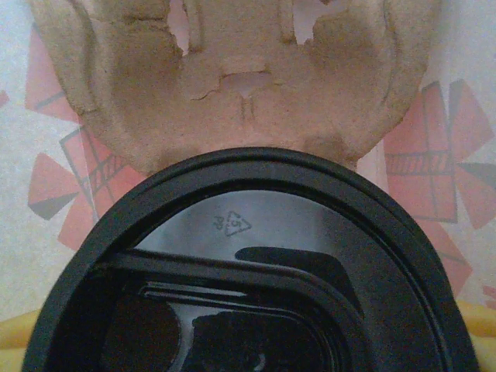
Measured left/right from the fingertips, the black round lid sits 0.01 m right.
Viewed through the wrist-mounted camera, the black round lid is displaced vertically from the gripper's boresight by 0.03 m up.
